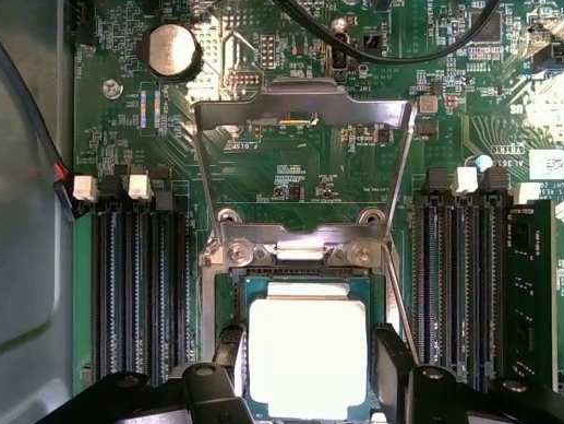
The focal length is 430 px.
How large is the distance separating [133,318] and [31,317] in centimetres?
3.6

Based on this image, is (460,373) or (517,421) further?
(460,373)

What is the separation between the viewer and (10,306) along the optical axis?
135 millimetres

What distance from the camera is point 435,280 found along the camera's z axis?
16.3 centimetres

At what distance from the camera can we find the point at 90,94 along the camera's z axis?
6.66 inches

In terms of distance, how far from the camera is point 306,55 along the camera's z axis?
0.17 m

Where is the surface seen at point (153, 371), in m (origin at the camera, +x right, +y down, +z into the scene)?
(-0.050, 0.062, 0.167)

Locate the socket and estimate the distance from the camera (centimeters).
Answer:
(296, 254), 16.2 centimeters

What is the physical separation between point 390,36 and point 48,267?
156mm

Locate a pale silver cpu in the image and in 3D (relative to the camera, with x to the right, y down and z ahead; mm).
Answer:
(307,360), at (8, 49, 143)

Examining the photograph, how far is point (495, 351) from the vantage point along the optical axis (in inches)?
6.36

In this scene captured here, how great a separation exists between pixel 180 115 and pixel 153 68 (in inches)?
0.81

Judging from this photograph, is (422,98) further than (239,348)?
Yes

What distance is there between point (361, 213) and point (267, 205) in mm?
36

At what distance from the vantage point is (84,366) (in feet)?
0.56

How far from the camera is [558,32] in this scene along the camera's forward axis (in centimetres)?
16.4

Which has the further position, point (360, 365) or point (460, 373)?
point (460, 373)

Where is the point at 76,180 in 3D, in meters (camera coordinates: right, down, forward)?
(-0.073, -0.011, 0.151)

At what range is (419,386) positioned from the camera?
0.10 meters
